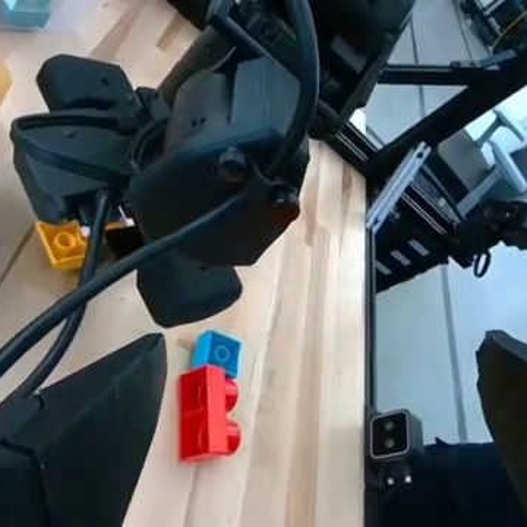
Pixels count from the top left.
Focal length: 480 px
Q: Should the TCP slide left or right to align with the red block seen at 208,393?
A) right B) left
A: B)
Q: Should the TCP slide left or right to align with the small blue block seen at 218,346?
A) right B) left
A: B)
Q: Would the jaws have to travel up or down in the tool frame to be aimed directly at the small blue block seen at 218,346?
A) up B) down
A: B)
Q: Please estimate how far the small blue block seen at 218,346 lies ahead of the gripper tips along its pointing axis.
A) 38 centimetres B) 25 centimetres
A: B)
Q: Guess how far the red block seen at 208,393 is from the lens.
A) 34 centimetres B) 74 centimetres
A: A)
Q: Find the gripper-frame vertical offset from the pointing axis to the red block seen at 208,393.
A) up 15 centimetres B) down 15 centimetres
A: B)
